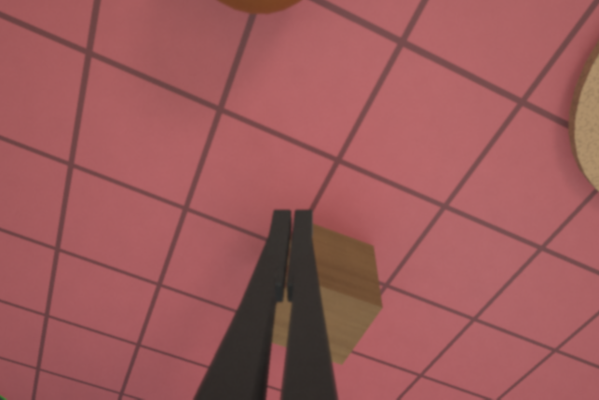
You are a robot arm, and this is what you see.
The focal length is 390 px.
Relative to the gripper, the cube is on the right.
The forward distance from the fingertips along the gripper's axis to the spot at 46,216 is 24 millimetres.
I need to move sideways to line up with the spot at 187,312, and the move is 55 millimetres to the left.
